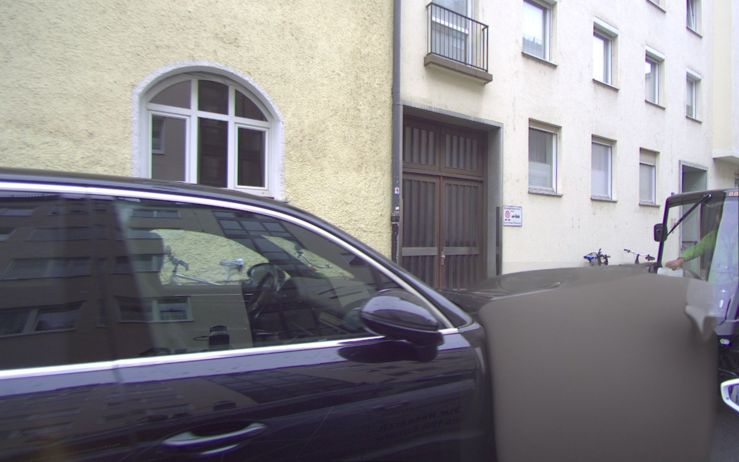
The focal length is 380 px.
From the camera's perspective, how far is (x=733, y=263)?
12.5 ft

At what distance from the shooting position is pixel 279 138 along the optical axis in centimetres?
532

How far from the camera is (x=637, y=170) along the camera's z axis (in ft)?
36.1

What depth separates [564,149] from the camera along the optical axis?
29.0 feet

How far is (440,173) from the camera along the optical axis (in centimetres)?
740

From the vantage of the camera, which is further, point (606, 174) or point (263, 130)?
point (606, 174)

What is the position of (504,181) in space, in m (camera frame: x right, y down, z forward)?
(2.70, -1.03, 7.79)

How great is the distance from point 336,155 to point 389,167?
957 mm

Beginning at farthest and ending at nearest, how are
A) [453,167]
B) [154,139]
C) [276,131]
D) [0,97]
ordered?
[154,139]
[453,167]
[276,131]
[0,97]

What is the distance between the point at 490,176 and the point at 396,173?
2480mm

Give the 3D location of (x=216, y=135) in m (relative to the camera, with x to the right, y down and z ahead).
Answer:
(-4.24, -2.59, 10.35)

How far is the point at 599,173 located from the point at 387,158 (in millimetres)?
6907

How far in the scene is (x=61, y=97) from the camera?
4.09 meters

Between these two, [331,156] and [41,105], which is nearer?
[41,105]

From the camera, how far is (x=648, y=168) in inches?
446

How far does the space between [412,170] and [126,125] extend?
4.52 m

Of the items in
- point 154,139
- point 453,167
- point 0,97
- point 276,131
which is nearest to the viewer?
point 0,97

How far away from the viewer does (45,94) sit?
404 centimetres

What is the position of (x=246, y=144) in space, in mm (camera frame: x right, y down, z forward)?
(-3601, -2448, 10891)

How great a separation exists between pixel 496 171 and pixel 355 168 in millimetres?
3285

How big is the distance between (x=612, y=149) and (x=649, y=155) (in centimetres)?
213

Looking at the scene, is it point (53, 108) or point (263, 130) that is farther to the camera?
point (263, 130)

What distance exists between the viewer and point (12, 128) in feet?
12.7
